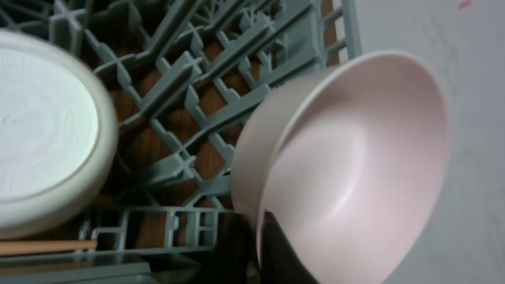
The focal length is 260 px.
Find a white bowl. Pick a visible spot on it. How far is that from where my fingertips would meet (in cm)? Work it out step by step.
Where the fingertips would meet: at (249, 234), depth ~ 9.5 cm
White bowl: at (58, 123), depth ~ 7.7 cm
Forward = object depth - fingertip depth = 7.7 - 9.5 = -1.8 cm
Right of the fingertips ~ -5.8 cm
Down from the fingertips ~ -4.0 cm
Straight-line distance = sqrt(forward**2 + right**2 + down**2) = sqrt((-1.8)**2 + (-5.8)**2 + (-4.0)**2) = 7.3 cm
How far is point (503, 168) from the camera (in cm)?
24.7
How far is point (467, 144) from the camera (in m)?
0.27
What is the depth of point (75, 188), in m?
0.08
